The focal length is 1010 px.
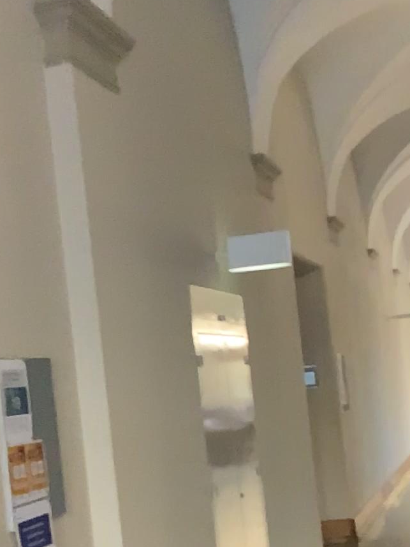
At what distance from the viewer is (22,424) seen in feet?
11.4

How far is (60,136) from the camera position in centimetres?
410

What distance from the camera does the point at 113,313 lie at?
431 centimetres

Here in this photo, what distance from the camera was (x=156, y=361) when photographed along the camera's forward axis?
4696 millimetres

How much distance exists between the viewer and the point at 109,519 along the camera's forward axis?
404cm

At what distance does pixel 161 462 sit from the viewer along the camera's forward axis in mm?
4569
